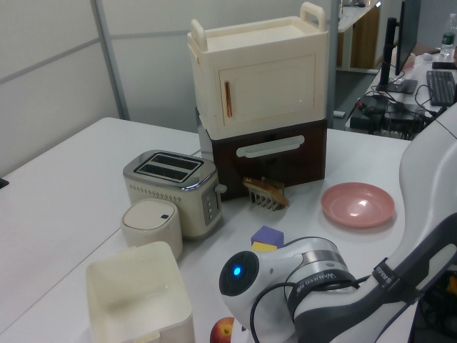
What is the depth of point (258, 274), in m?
0.574
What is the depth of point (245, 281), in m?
0.575
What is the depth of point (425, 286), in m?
0.511
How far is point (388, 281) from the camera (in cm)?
49.8
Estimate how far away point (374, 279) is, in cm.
51.2
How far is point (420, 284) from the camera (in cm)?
50.5
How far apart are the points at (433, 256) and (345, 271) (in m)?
0.123
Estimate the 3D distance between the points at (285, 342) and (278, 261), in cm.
13.7
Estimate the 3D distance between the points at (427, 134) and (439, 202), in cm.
8.6
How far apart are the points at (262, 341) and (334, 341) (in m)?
0.159
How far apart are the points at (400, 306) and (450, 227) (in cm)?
11.1
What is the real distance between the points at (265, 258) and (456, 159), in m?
0.265
